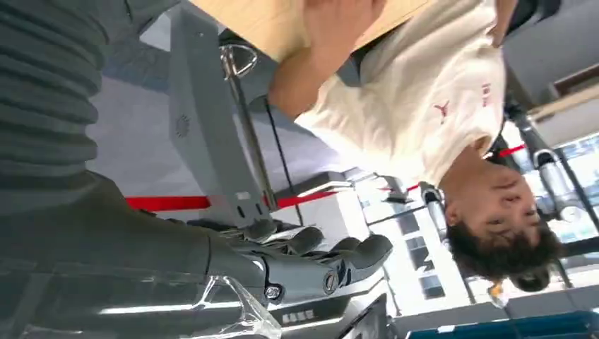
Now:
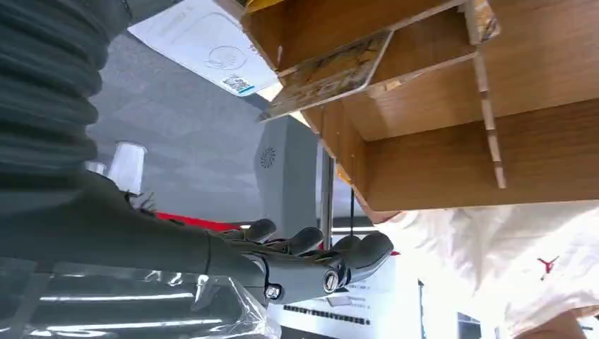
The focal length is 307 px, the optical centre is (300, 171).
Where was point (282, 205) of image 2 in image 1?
[212, 164]
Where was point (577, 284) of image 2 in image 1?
[468, 122]
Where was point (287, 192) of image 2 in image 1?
[213, 151]
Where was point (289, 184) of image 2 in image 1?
[212, 143]
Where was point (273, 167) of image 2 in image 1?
[190, 136]
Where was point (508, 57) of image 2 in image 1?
out of view
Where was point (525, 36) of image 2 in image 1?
out of view
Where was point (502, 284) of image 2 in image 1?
[415, 136]
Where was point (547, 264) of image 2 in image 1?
[443, 109]
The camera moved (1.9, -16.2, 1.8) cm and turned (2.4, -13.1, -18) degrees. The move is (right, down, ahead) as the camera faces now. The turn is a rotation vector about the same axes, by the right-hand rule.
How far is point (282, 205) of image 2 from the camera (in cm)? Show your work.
Match in image 1: (212, 164)
Lens distortion: small
Corrected for the turn = (212, 164) rotated by (-2.4, 13.1, 18) degrees = (288, 162)
Disparity in y = 162 - 205 = -43 px
Pixels from centre = 162 - 171 = -9 px
Depth = (focal length × move down - pixels from centre × move ahead) / disparity = (307 × (-16.2) - (-9) × 1.8) / (-43) = (-4973.4 - (-16.2)) / (-43) = -4957.2 / (-43) = 115.3 cm
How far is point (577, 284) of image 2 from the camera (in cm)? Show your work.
Match in image 1: (468, 122)
Lens distortion: small
Corrected for the turn = (468, 122) rotated by (-2.4, 13.1, 18) degrees = (579, 203)
Disparity in y = 203 - 284 = -81 px
Pixels from centre = 203 - 171 = 32 px
Depth = (focal length × move down - pixels from centre × move ahead) / disparity = (307 × (-16.2) - 32 × 1.8) / (-81) = (-4973.4 - 57.6) / (-81) = -5031 / (-81) = 62.1 cm
